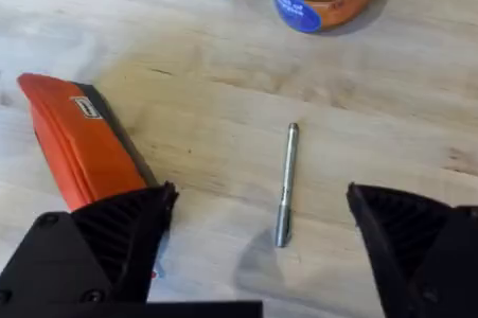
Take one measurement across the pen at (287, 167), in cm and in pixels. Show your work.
Real size ≈ 14.1 cm
Edge pixels: (281, 247), (291, 124)
Size in pixels = sqrt((291 - 281)^2 + (247 - 124)^2) = 123 px
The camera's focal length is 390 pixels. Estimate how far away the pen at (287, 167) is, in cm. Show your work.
Distance from the camera = focal length * real size / size in pixels = 390 * 14.1 / 123 = 44.7 cm
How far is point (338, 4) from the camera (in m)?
0.424
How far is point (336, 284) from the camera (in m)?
0.405
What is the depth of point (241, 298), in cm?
40.9
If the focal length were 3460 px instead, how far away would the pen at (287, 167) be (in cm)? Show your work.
Distance from the camera = focal length * real size / size in pixels = 3460 * 14.1 / 123 = 396.6 cm
